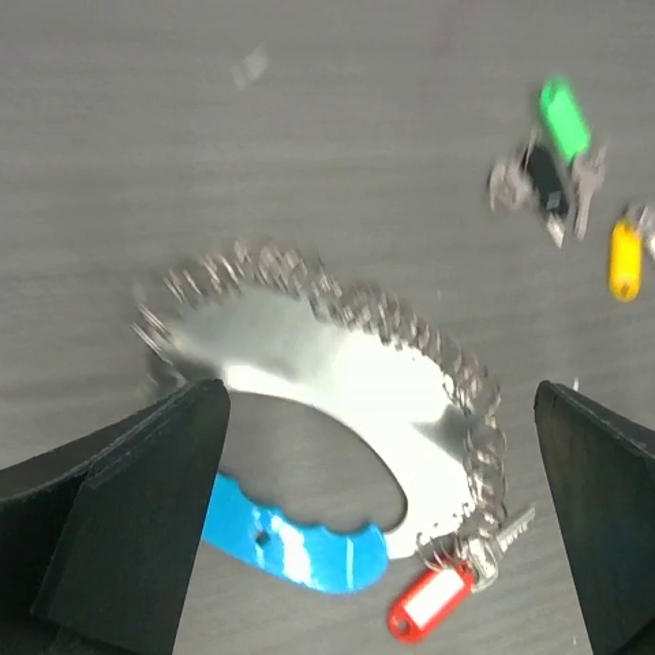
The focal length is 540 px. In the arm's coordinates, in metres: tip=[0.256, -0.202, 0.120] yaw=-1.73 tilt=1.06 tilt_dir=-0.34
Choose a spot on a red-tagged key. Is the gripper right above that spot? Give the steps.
Red-tagged key: at (431, 601)
Where the gripper would land: (310, 403)
Error right in the picture ≈ 0.058 m
Error up in the picture ≈ -0.093 m
Picture right, in the arm's axes = (cos(yaw), sin(yaw)) = (cos(-1.73), sin(-1.73)) = (-0.159, -0.987)
Picture up, in the arm's axes = (-sin(yaw), cos(yaw)) = (0.987, -0.159)
Move = error right × picture right + error up × picture up = 0.058 × (-0.159, -0.987) + (-0.093) × (0.987, -0.159) = (-0.101, -0.042) m
Goal = tip + move = (0.256, -0.202) + (-0.101, -0.042) = (0.155, -0.244) m
Distance to move = √((-0.101)² + (-0.042)²) = 0.109 m
Lined up (within 0.02 m)? 0.109 ≥ 0.02, so no
